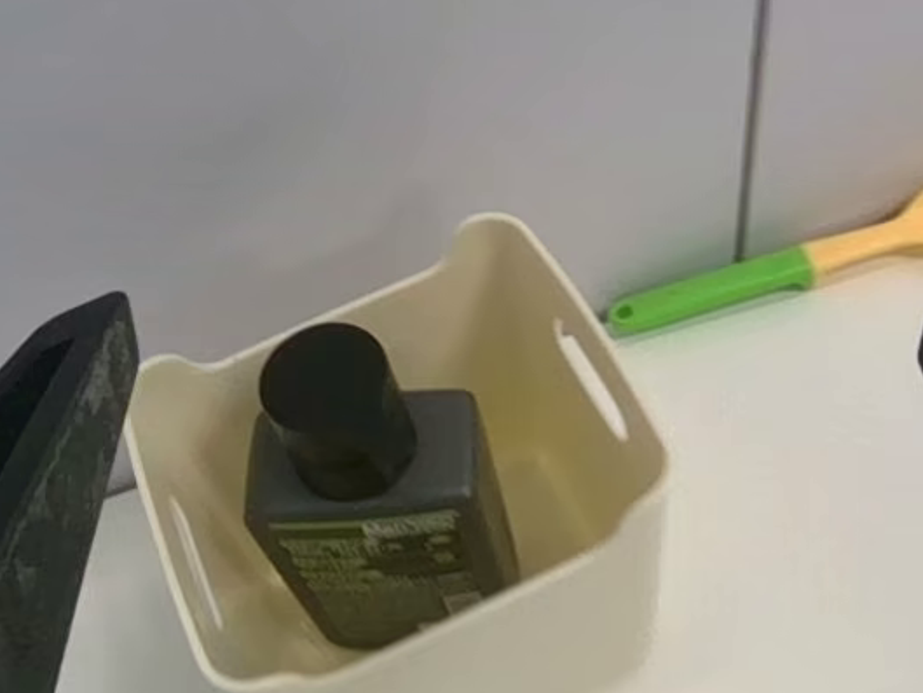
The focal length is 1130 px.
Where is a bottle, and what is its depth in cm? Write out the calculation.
Location: (372, 486)
Edges: (244, 516), (487, 446)
Span in pixels = sqrt((487 - 244)^2 + (516 - 446)^2) = 253 px
Actual span: about 6.6 cm
Depth = focal length * actual span / span in pixels = 1130 * 6.6 / 253 = 29.5 cm
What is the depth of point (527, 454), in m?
0.392
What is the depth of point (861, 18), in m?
0.354
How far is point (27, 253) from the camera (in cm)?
32.7
